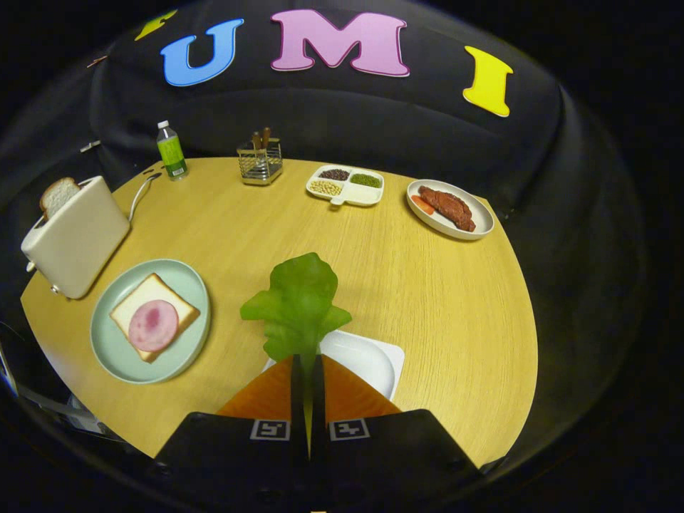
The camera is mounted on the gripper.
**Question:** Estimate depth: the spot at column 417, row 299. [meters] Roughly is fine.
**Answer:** Around 0.31 meters.

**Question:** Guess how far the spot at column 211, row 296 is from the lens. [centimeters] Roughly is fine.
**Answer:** Somewhere near 27 centimeters.

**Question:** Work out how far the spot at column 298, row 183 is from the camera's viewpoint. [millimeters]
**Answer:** It's 510 millimeters away.

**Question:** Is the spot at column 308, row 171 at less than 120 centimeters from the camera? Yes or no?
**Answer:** Yes.

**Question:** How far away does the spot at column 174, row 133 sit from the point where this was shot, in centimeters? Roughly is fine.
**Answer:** About 42 centimeters from the camera.

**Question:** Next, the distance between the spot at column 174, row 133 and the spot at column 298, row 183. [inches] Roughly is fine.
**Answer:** 16 inches

